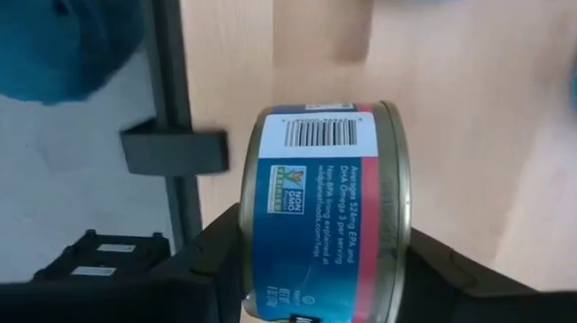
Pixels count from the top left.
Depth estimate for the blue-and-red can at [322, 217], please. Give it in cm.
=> 7.3 cm.
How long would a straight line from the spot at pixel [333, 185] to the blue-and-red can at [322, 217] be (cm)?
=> 0.8 cm.
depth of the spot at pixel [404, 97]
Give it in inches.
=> 6.4 in.
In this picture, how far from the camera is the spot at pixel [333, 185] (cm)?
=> 7.5 cm.
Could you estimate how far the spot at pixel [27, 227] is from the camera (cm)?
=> 107.6 cm.
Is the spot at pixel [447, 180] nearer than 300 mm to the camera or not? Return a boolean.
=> True
